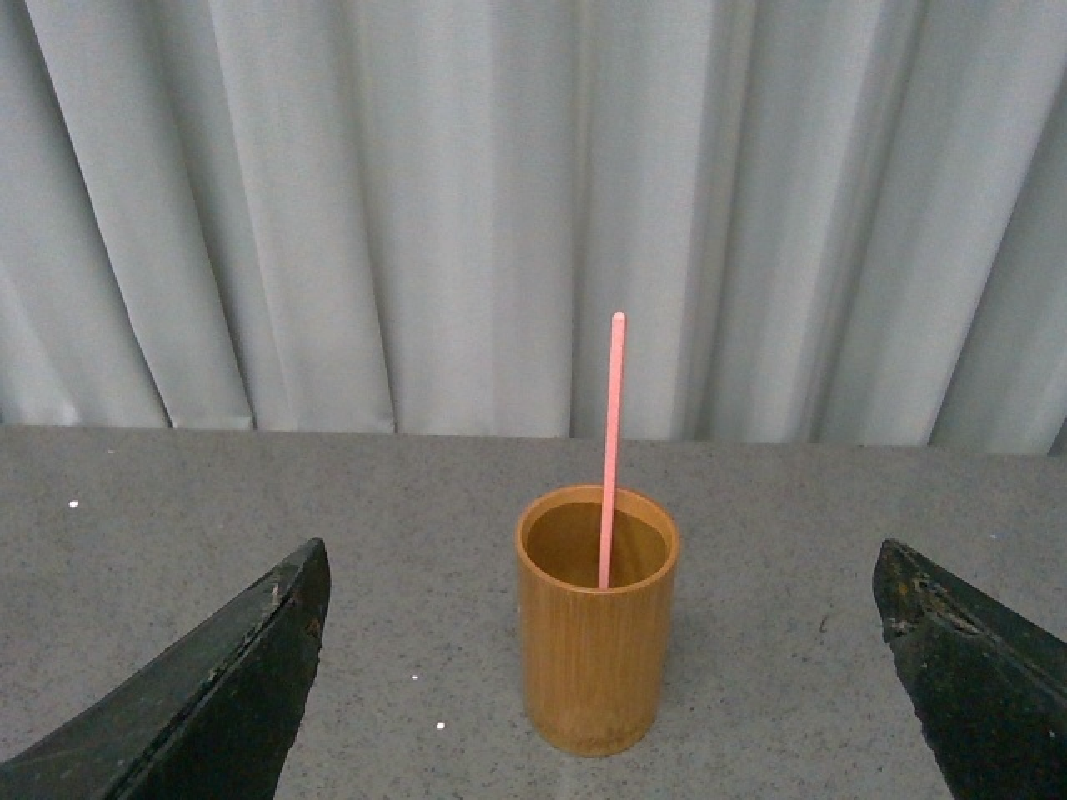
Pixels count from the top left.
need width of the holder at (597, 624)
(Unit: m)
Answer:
Roughly 0.075 meters.
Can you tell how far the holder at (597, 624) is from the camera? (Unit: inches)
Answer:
It's roughly 12.3 inches from the lens.
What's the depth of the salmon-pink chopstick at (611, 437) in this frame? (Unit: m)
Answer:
Somewhere near 0.361 meters.
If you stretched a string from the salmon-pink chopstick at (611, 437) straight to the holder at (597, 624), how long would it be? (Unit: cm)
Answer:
Roughly 9.9 centimeters.
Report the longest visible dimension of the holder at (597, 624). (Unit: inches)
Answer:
It comes to about 5.8 inches.
